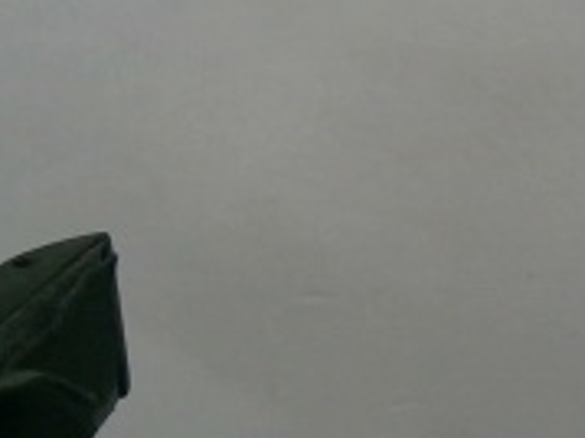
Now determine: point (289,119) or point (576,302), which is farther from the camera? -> Point (289,119).
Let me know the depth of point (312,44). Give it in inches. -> 9.0 in.
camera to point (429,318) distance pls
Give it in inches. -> 6.9 in.
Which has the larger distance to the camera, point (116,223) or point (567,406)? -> Point (116,223).
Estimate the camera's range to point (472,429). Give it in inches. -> 6.4 in.
